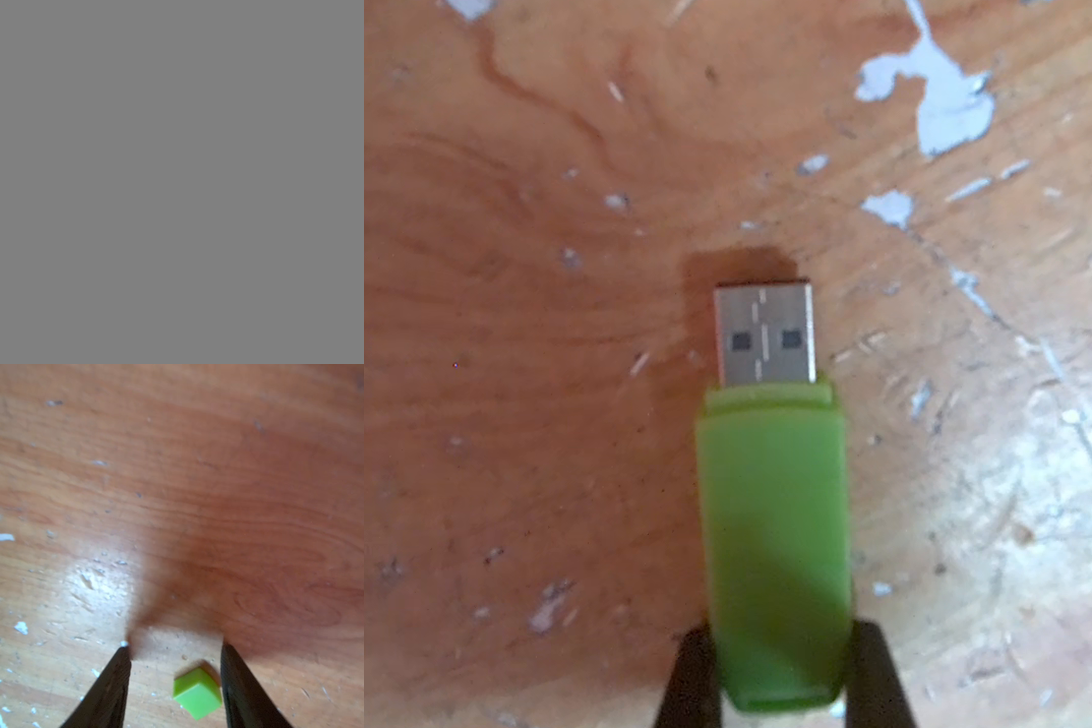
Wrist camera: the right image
Measured end to end, the green usb drive at (773, 529) is approximately 5.2 cm.
The span of the green usb drive at (773, 529) from edge to edge is 1.8 cm.
